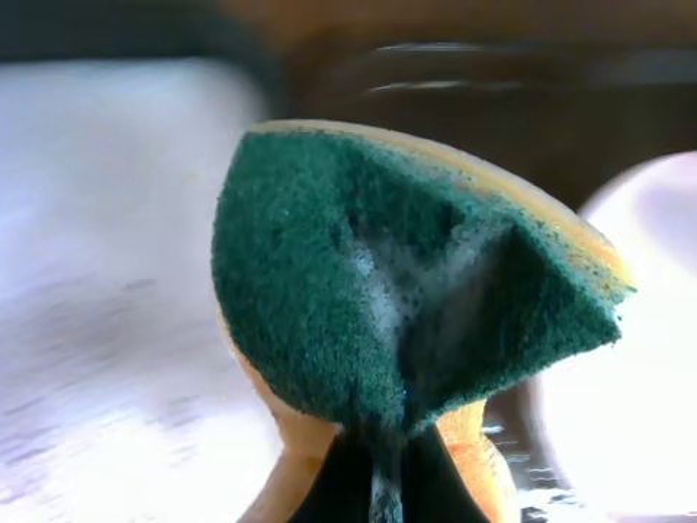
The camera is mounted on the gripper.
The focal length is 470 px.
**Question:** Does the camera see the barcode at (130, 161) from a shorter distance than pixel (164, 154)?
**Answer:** I don't see the barcode anywhere in the frame.

**Question:** Is the distance from the camera to pixel (603, 86) greater than the distance to pixel (241, 22)?
**Answer:** Yep

**Question:** Does pixel (590, 125) lie beyond 50 cm of the camera?
**Answer:** Nope

